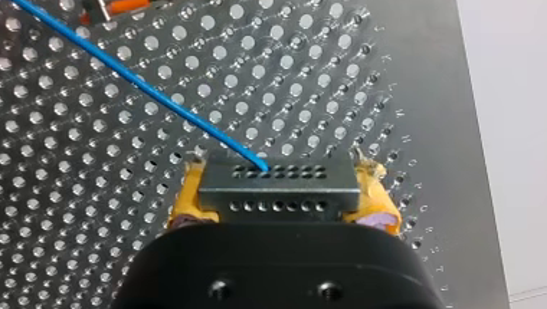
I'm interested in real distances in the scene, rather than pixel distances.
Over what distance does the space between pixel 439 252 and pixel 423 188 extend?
0.068 metres

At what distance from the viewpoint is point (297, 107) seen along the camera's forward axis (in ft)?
1.087

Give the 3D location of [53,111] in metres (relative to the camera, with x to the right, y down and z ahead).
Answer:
(-0.155, -0.030, 0.311)

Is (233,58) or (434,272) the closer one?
(233,58)

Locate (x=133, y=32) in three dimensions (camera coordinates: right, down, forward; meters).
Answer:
(-0.093, -0.081, 0.293)

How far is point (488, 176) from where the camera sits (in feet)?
1.180

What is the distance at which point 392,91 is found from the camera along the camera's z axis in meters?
0.324

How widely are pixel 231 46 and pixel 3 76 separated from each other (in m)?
0.157

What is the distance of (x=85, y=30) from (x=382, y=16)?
7.87 inches

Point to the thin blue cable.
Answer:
(117,65)

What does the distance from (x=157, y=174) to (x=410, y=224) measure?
21.6 centimetres

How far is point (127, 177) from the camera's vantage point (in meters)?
0.331

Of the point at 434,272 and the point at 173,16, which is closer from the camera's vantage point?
the point at 173,16

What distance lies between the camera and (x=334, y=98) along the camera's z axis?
32.7 centimetres

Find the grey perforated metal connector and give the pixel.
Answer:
(275, 187)

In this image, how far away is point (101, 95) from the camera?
1.003 ft

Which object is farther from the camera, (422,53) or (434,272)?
(434,272)

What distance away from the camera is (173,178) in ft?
1.085

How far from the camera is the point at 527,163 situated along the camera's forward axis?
0.360m
